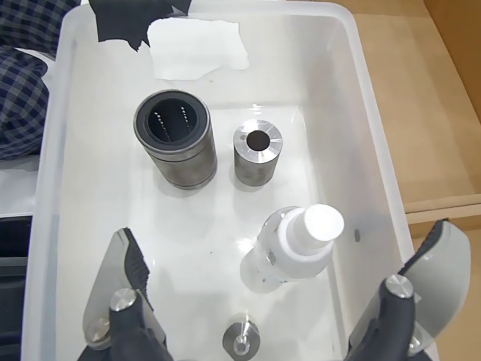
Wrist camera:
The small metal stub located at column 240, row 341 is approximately 24 millimeters in width.
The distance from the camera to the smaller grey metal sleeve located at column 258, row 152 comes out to 194 millimeters.
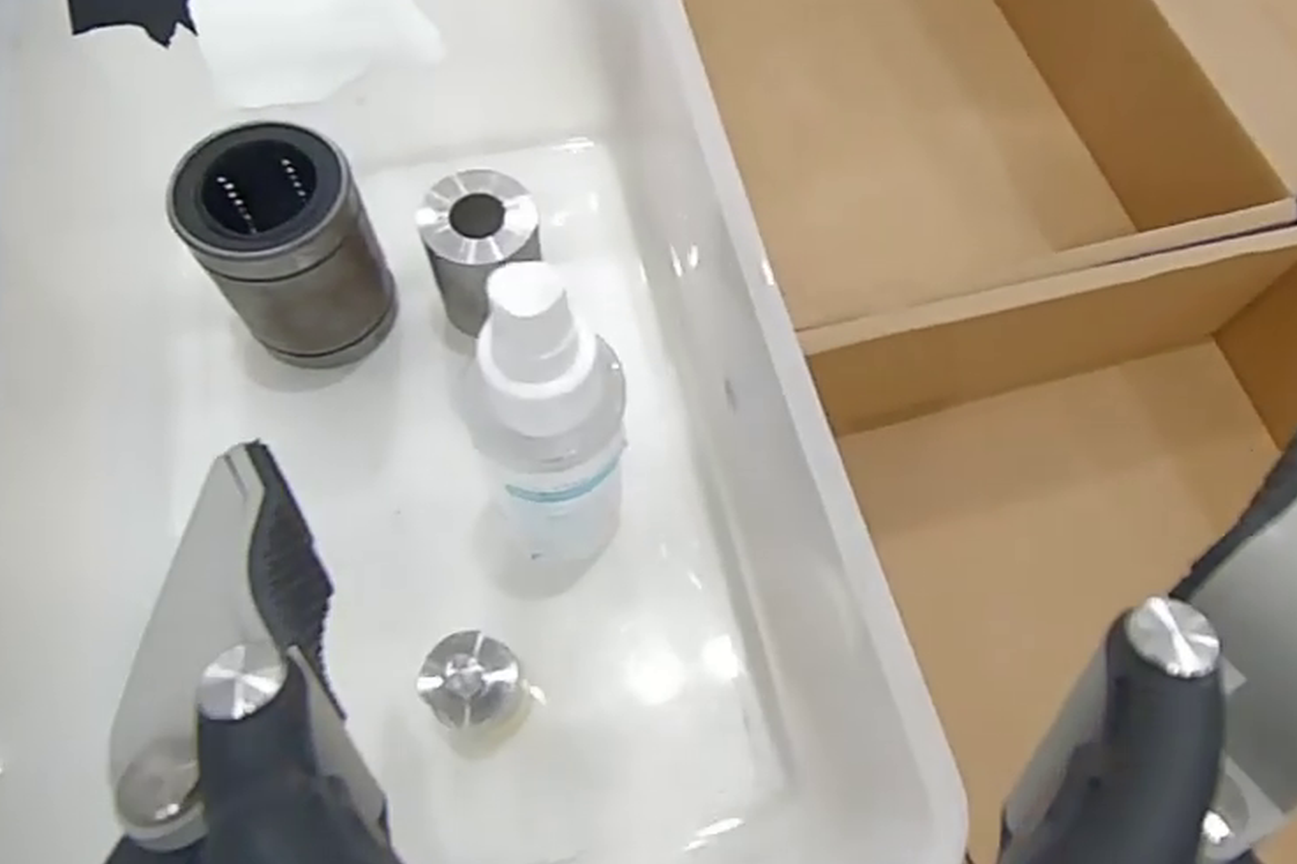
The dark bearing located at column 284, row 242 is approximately 51 millimeters in width.
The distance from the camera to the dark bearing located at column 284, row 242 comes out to 242 millimeters.
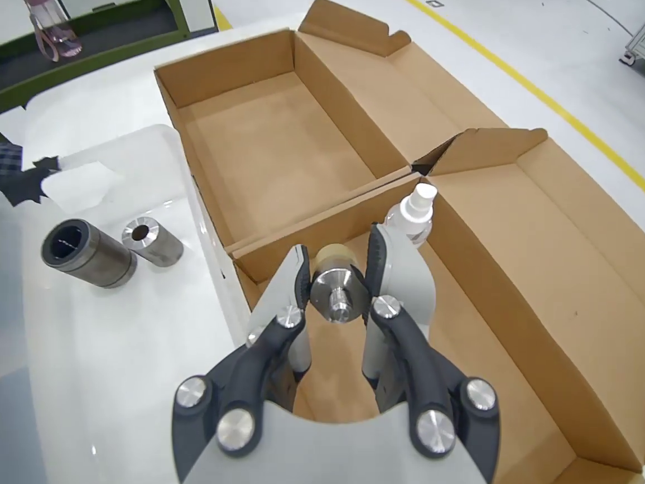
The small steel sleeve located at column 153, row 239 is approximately 38 millimeters in width.
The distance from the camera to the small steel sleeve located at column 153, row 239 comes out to 266 millimeters.
